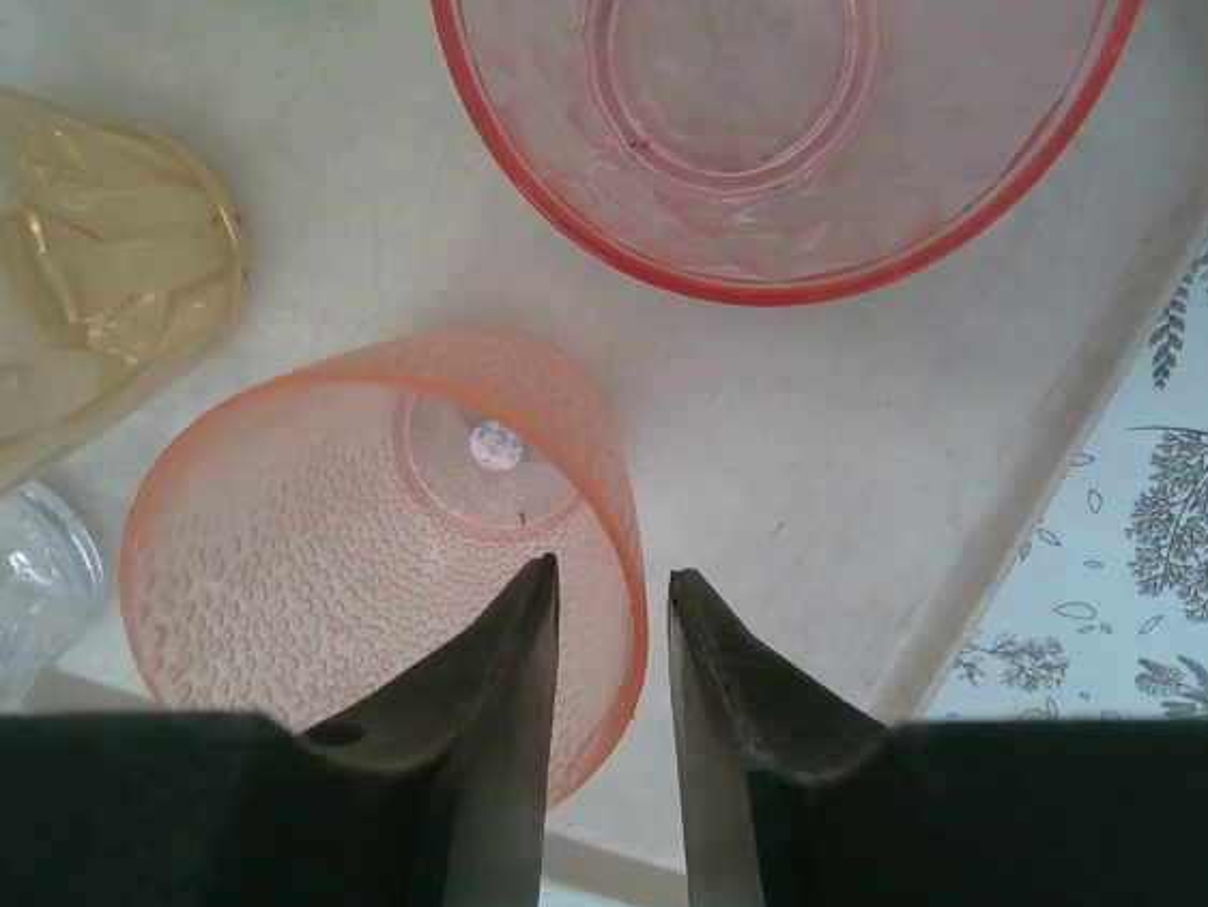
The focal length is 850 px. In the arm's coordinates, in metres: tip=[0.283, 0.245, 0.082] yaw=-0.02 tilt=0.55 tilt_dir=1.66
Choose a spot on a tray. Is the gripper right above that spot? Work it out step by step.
Tray: at (856, 458)
Where the gripper would land: (636, 465)
Offset right in the picture: about 0.055 m
Offset up in the picture: about 0.002 m
Picture right, in the arm's axes = (cos(yaw), sin(yaw)) = (cos(-0.02), sin(-0.02)) = (1.000, -0.020)
Picture up, in the arm's axes = (-sin(yaw), cos(yaw)) = (0.020, 1.000)
Move = offset right * picture right + offset up * picture up = 0.055 * (1.000, -0.020) + 0.002 * (0.020, 1.000) = (0.055, 0.001) m
Target = tip + move = (0.283, 0.245) + (0.055, 0.001) = (0.338, 0.246) m
Length of the move = sqrt(0.055^2 + 0.001^2) = 0.055 m
Lined up (within 0.02 m)? 0.055 >= 0.02, so no
